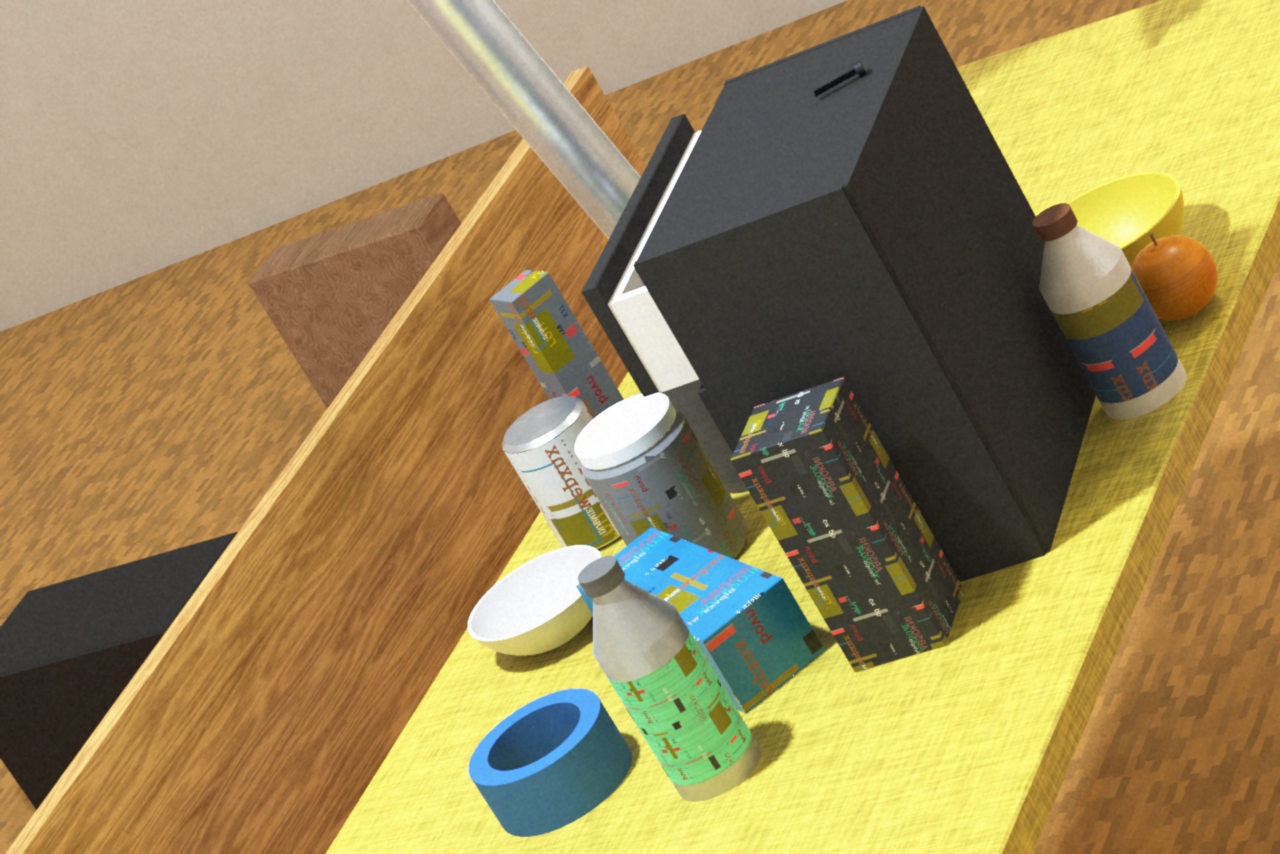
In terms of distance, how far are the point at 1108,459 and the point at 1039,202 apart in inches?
19.76

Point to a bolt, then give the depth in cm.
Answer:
[835, 82], 281.2 cm

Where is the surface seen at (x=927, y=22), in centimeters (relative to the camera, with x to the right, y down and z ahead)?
(20.9, -29.5, 287.0)

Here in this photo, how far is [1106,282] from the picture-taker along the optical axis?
2.834m

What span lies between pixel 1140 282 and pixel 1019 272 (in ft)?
0.401

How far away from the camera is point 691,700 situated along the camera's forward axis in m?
2.684

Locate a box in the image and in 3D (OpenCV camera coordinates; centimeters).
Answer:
(848, 525), at (14.3, 6.7, 269.6)

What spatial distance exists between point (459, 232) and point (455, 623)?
38.7 centimetres

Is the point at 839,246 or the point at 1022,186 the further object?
the point at 1022,186

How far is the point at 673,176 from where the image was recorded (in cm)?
291.3

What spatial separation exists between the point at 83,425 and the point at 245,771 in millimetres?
3503

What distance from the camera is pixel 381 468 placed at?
133.59 inches

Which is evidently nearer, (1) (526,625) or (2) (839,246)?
(2) (839,246)

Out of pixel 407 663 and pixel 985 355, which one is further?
pixel 407 663

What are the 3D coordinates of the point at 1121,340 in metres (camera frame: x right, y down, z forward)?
(0.348, -0.063, 2.850)

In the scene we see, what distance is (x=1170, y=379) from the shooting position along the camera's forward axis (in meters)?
2.872

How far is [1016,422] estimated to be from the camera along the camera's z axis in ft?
9.144

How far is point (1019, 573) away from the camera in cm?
276.5

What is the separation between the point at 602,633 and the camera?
105.31 inches
